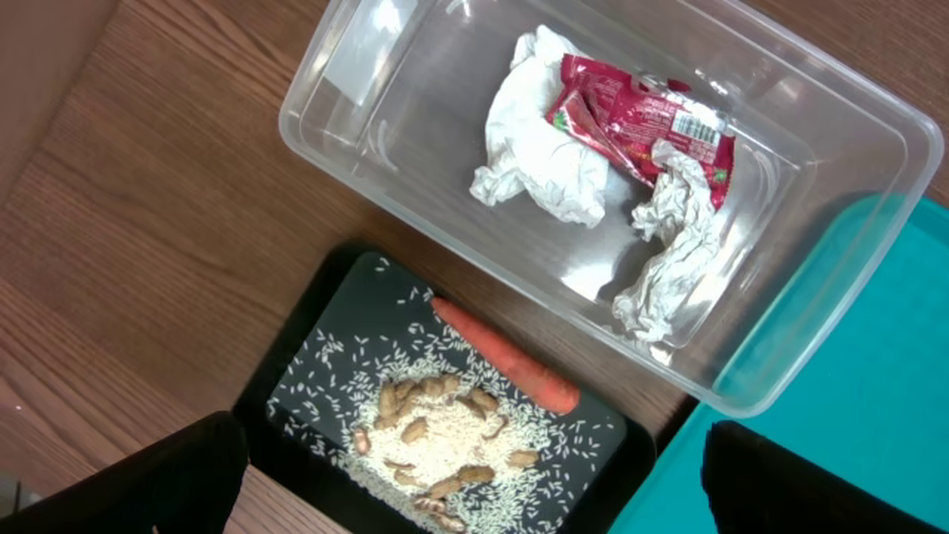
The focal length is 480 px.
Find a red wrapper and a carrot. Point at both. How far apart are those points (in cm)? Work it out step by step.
Red wrapper: pixel (617, 111), depth ~ 30.9 cm
Carrot: pixel (555, 393), depth ~ 34.4 cm
Offset in the image plane ~ 19.3 cm
Depth offset = 34.4 - 30.9 = 3.5 cm
Straight-line distance = sqrt(offset in the image plane**2 + depth offset**2) = sqrt(19.3**2 + 3.5**2) = 19.6 cm
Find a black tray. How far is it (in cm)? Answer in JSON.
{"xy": [364, 301], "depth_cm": 37.3}
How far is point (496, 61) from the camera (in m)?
0.355
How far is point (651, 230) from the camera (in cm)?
32.7
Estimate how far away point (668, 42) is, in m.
0.323
